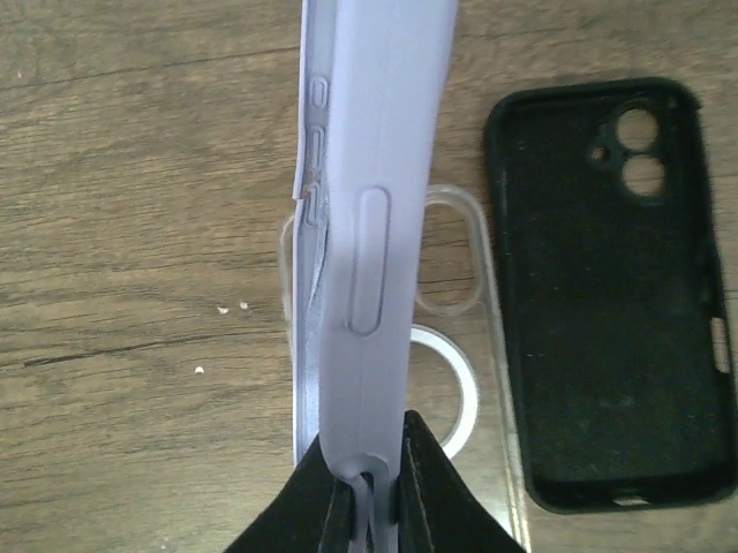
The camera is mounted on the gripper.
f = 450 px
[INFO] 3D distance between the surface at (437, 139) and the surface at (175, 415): 14.7 centimeters
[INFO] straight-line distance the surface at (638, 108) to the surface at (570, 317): 8.5 centimeters
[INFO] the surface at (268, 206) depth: 17.6 centimeters
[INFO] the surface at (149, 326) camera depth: 17.5 centimeters
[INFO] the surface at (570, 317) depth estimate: 16.3 centimeters
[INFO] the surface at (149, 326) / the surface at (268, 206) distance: 6.6 centimeters
